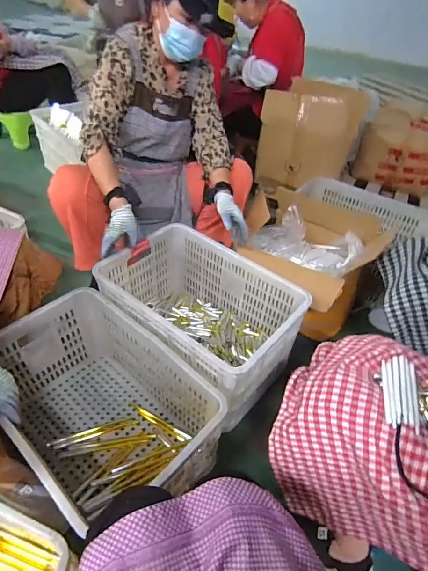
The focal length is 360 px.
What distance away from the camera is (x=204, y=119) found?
3.986ft

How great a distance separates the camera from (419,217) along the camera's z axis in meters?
1.414

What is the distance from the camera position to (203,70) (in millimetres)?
1200

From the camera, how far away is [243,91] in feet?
6.207

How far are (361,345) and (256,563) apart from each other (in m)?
0.459

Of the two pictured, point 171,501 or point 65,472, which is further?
point 65,472

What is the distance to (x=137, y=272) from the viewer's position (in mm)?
1126

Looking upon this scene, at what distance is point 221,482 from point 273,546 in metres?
0.107

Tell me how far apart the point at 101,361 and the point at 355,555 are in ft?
2.680

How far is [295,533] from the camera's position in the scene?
507mm

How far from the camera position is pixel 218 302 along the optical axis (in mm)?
1207

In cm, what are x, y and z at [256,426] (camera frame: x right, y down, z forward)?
(12.5, 41.8, 102.2)

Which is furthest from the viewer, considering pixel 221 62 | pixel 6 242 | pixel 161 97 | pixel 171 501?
pixel 221 62

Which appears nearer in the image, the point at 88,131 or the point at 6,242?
the point at 6,242

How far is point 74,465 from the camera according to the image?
86.2 cm

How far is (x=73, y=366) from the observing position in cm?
103.7

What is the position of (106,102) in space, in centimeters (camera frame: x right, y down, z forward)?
(-30.9, -51.9, 106.3)

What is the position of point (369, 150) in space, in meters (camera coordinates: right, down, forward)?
(0.757, -0.652, 1.812)

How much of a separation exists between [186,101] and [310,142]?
0.577m

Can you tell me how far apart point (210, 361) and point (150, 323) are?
7.83 inches

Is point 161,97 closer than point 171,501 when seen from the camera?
No

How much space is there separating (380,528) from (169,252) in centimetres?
91.9

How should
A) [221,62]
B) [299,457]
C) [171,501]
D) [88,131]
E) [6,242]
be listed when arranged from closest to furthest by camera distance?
[171,501]
[299,457]
[6,242]
[88,131]
[221,62]
